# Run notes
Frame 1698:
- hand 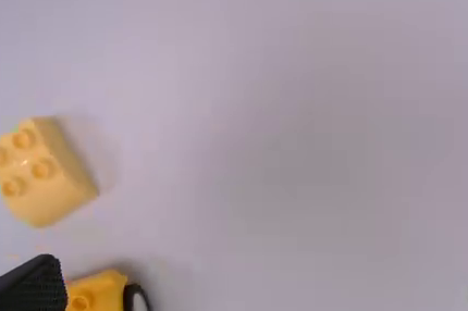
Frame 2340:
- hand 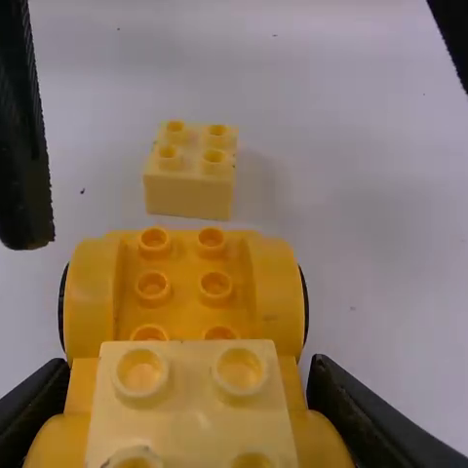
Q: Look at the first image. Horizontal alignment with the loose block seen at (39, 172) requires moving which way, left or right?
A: left
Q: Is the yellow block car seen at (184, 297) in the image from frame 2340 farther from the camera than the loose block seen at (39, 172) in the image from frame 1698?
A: no
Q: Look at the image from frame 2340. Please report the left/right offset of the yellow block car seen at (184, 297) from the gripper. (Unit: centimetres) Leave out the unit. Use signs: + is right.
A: -0.1
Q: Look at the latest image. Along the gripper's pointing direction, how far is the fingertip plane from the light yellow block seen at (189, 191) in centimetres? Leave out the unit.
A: 6.3
